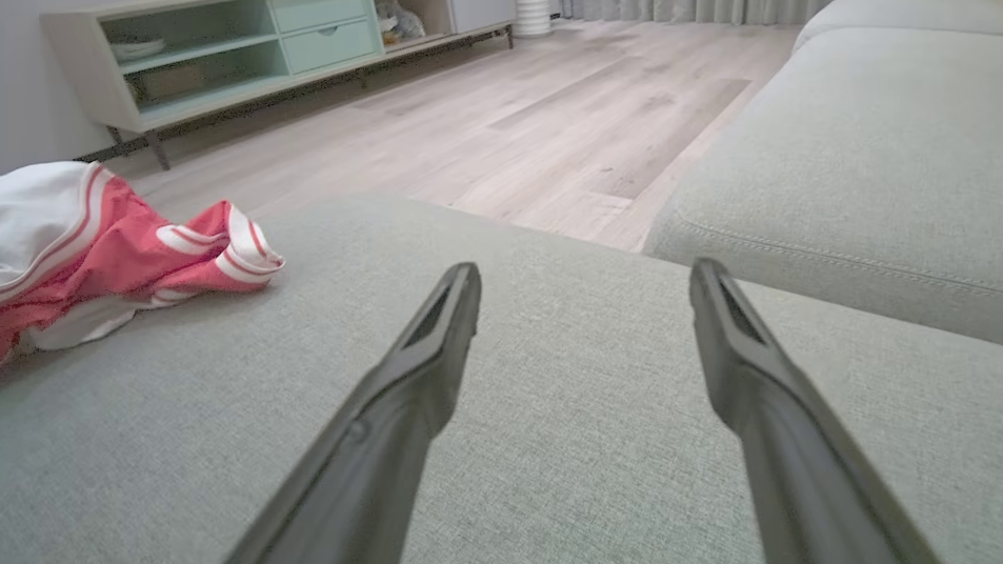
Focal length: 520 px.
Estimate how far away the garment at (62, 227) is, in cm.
37.3
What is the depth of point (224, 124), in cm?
212.3
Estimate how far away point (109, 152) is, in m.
1.821
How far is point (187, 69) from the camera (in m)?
1.861
